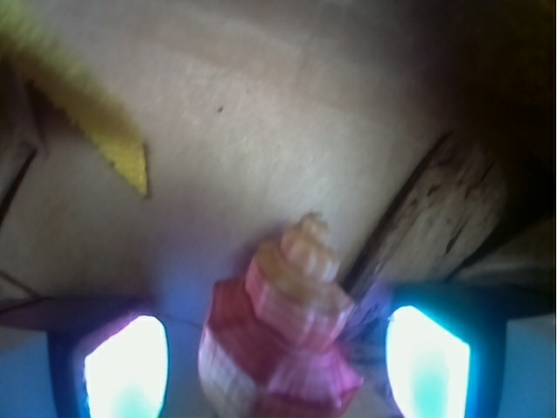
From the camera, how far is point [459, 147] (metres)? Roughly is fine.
About 0.08 meters

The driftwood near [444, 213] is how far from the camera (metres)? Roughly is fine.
About 0.08 meters

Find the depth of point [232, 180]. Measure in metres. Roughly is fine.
About 0.07 meters

